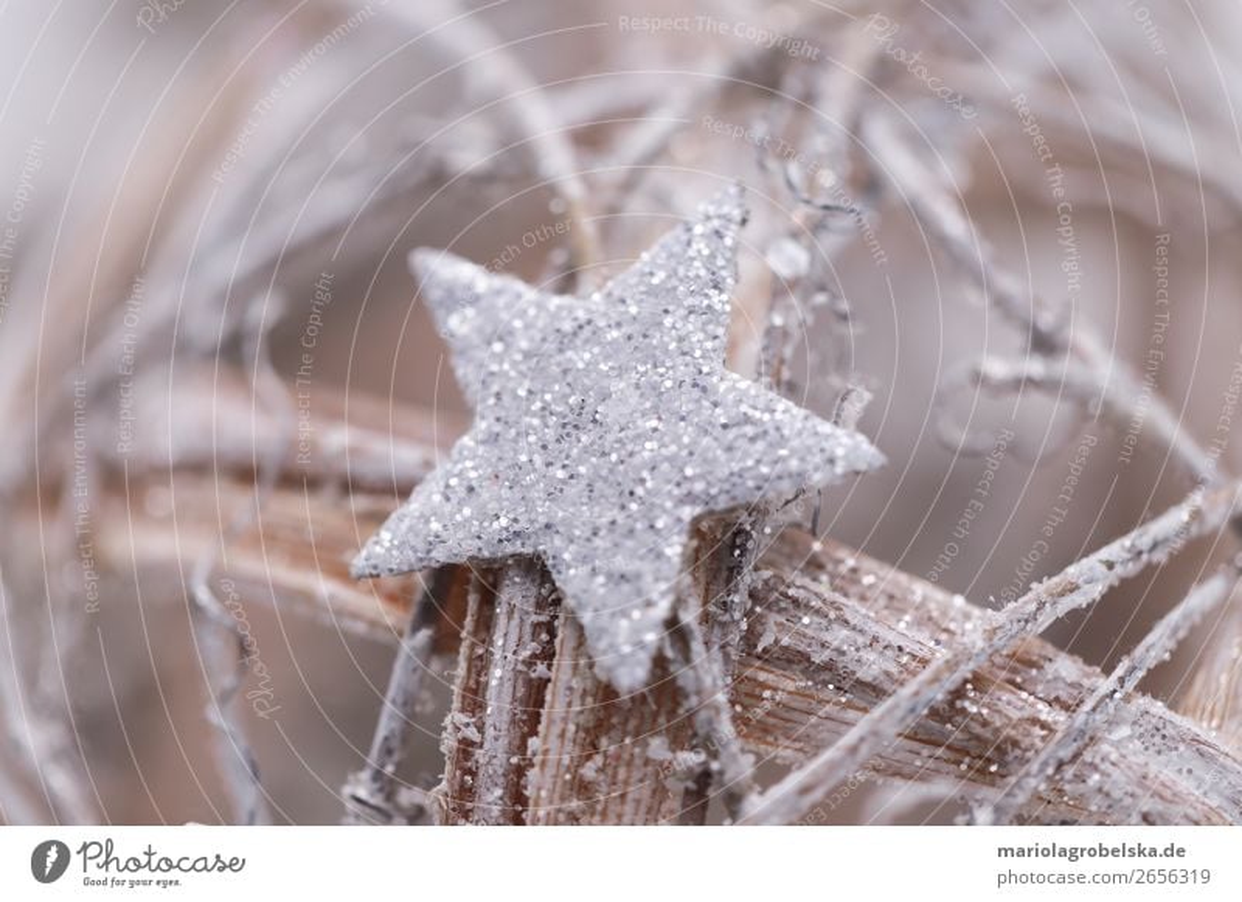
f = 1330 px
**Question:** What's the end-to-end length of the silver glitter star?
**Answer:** Approximately 2.9 cm.

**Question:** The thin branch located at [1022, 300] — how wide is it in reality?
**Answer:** Approximately 0.2 cm.

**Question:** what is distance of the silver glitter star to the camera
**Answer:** Approximately 7.4 cm.

